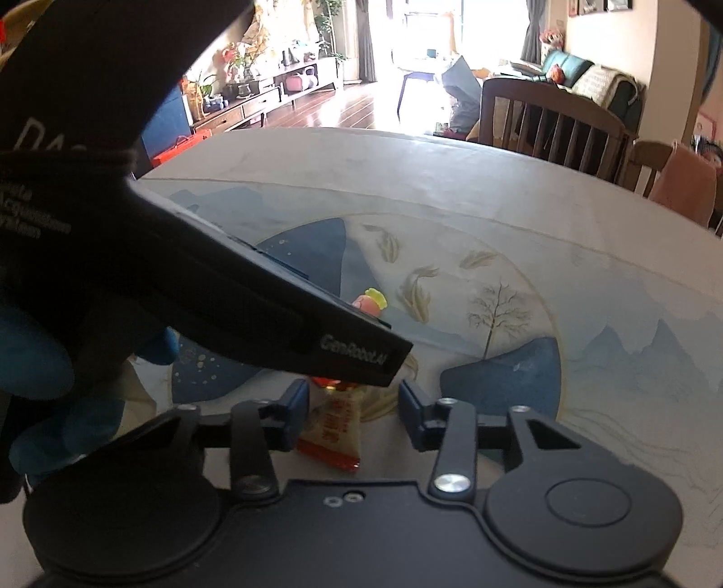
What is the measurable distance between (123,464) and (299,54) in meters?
4.201

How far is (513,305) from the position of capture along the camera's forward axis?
0.676ft

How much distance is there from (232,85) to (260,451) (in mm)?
3243

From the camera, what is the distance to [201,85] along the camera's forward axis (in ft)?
7.022

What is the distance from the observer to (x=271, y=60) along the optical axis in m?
2.626

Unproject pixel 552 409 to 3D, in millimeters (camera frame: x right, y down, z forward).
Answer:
(108, 55, 156)

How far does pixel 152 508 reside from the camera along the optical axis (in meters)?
0.044

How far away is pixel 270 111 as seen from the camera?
2923 mm

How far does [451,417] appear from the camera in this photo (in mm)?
90

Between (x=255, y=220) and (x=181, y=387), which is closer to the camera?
(x=181, y=387)

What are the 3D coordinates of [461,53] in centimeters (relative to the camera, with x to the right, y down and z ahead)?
(138.6, -332.9, 328.3)

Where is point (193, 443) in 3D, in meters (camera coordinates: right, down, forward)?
(-0.041, 0.034, 0.075)

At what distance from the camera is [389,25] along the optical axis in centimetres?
341.4

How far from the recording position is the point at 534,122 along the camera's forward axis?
2.735 ft

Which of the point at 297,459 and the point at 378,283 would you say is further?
the point at 378,283

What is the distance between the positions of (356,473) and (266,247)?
0.612 feet

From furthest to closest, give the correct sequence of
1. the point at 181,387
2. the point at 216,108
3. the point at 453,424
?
the point at 216,108 → the point at 181,387 → the point at 453,424

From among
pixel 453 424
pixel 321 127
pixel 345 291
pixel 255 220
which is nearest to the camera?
pixel 453 424

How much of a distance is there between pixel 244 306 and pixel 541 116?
1.098 meters

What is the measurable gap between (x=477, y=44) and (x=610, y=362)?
482.0 centimetres

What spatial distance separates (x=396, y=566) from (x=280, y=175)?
37.4cm

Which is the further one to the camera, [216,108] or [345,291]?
[216,108]

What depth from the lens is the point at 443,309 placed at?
0.682 ft
